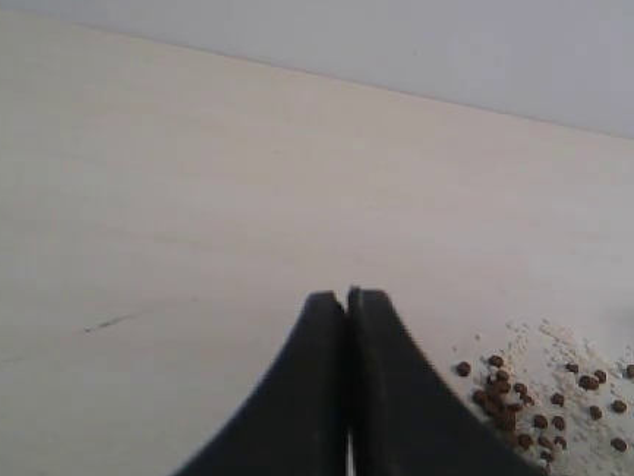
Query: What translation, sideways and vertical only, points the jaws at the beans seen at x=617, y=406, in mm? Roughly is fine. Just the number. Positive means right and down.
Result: 159, 213
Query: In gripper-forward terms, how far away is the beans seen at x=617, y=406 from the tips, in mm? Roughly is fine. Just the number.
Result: 241
